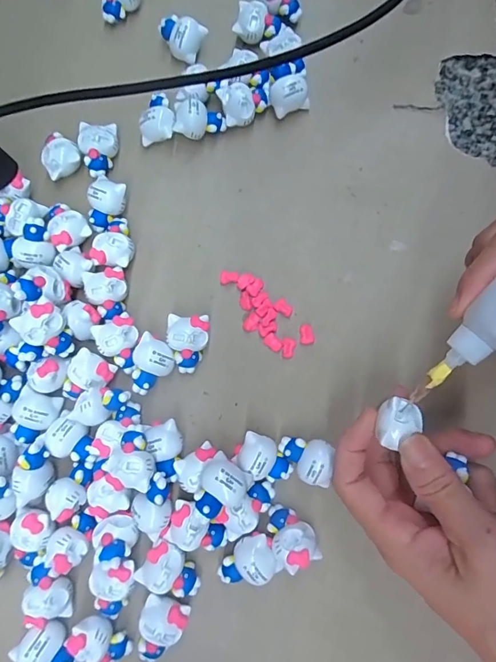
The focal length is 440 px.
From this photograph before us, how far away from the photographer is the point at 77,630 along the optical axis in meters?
0.23

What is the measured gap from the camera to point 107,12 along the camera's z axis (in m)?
0.32

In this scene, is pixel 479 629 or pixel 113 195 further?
pixel 113 195

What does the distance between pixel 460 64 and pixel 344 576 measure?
13.48 inches

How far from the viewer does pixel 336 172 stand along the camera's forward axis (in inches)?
11.62

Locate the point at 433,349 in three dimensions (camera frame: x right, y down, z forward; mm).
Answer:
(113, 11, 266)

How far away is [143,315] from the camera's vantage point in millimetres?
287

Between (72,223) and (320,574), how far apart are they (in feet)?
0.86

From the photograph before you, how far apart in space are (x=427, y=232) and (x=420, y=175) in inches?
1.60

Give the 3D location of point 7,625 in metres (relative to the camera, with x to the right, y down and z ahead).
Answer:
(-0.143, 0.175, 0.259)

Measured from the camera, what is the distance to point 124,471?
237 mm

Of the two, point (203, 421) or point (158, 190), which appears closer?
point (203, 421)

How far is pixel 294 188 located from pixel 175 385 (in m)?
0.15

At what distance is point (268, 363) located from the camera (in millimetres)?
274

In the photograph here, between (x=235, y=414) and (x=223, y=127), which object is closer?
(x=235, y=414)

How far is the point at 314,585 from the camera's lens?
9.71 inches

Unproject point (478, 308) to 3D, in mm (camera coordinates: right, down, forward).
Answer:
(101, -10, 191)

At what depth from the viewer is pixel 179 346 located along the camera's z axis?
10.38 inches

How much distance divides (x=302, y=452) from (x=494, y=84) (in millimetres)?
280

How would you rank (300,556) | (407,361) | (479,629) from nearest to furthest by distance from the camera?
1. (479,629)
2. (300,556)
3. (407,361)

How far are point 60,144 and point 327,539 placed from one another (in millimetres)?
302

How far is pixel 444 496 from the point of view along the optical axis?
7.93 inches

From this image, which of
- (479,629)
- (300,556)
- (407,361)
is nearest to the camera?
(479,629)
